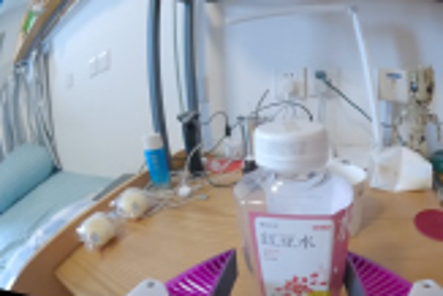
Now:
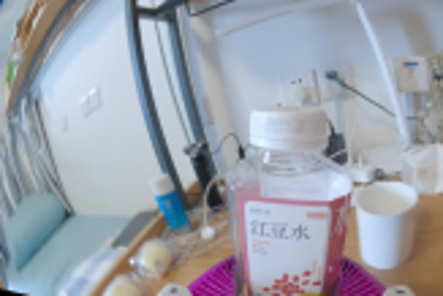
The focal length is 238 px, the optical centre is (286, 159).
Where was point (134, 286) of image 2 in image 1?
[109, 222]
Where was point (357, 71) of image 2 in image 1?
[344, 75]
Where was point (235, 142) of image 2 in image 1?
[223, 120]
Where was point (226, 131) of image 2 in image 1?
[218, 109]
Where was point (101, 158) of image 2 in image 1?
[98, 118]
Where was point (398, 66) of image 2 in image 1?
[381, 76]
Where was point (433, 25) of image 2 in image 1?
[424, 45]
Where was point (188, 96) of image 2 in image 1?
[190, 72]
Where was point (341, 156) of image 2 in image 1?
hidden
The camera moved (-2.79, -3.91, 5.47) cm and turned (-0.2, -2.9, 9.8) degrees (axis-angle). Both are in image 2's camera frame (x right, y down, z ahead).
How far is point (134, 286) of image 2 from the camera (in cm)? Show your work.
In image 1: (109, 222)
Lens distortion: too large to triangulate
Depth by eye ≈ 25.8 cm
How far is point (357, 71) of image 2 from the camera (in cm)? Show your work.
In image 1: (344, 75)
Lens distortion: too large to triangulate
Depth by eye ≈ 52.3 cm
